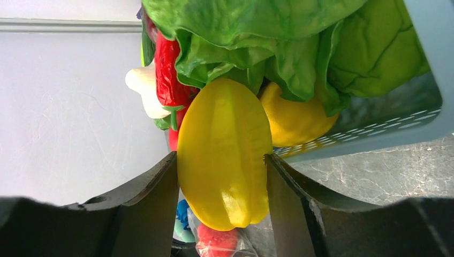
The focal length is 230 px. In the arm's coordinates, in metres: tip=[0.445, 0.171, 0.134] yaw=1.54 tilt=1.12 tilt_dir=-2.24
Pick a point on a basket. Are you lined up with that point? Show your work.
Basket: at (420, 100)
Going straight down, the gripper lands at: (298, 136)
Gap right in the image ≈ 0.056 m
Gap up in the image ≈ 0.033 m
Image right, in the arm's axes = (cos(yaw), sin(yaw)) = (cos(1.54), sin(1.54)) = (0.031, 1.000)
Image up, in the arm's axes = (-sin(yaw), cos(yaw)) = (-1.000, 0.031)
Move = gap right × image right + gap up × image up = 0.056 × (0.031, 1.000) + 0.033 × (-1.000, 0.031) = (-0.031, 0.057) m
New position = tip + move = (0.445, 0.171) + (-0.031, 0.057) = (0.414, 0.228) m
Distance to move = √((-0.031)² + 0.057²) = 0.065 m
Lined up (within 0.02 m)? 0.065 ≥ 0.02, so no
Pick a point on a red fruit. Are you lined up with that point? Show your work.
Red fruit: at (216, 243)
Going straight down, the gripper lands at: (298, 136)
Gap right in the image ≈ -0.154 m
Gap up in the image ≈ -0.242 m
Image right, in the arm's axes = (cos(yaw), sin(yaw)) = (cos(1.54), sin(1.54)) = (0.031, 1.000)
Image up, in the arm's axes = (-sin(yaw), cos(yaw)) = (-1.000, 0.031)
Move = gap right × image right + gap up × image up = -0.154 × (0.031, 1.000) + (-0.242) × (-1.000, 0.031) = (0.237, -0.162) m
New position = tip + move = (0.445, 0.171) + (0.237, -0.162) = (0.682, 0.009) m
Distance to move = √(0.237² + (-0.162)²) = 0.287 m
Lined up (within 0.02 m)? 0.287 ≥ 0.02, so no
